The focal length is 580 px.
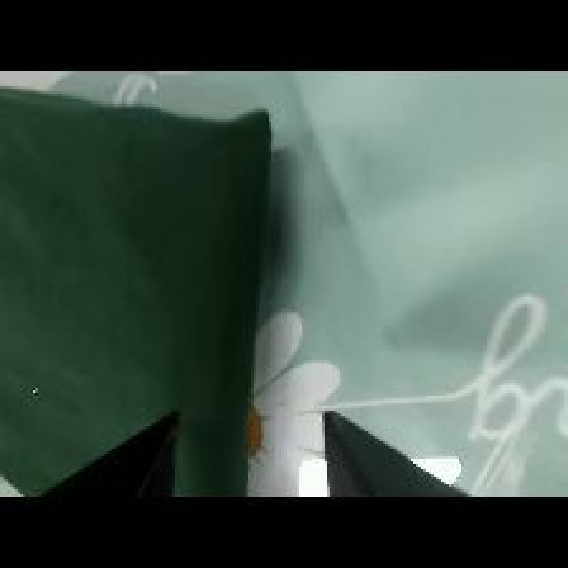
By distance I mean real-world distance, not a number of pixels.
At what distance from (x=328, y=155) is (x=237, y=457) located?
0.386 ft

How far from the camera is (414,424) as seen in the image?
176 mm

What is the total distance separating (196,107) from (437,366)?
0.11 m

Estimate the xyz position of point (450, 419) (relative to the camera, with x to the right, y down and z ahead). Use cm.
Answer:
(5.9, 3.0, 16.8)

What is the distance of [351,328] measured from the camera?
17.7 centimetres

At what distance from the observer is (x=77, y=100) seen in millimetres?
204

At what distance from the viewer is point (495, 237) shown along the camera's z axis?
0.464 ft

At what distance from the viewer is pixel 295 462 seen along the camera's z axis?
0.712 ft

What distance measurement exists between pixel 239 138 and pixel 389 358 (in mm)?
78

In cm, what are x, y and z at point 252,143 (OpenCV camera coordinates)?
(0.2, -5.0, 16.8)

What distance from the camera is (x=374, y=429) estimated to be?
0.617 ft

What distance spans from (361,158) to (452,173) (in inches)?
0.97

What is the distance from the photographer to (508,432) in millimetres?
158

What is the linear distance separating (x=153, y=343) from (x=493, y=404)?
11.3cm

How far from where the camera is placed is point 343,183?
161mm

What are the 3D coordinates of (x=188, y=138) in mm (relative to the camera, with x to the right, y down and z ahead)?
(-17, -53, 173)

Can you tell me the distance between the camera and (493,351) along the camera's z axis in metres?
0.15

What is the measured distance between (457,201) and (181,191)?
82 mm
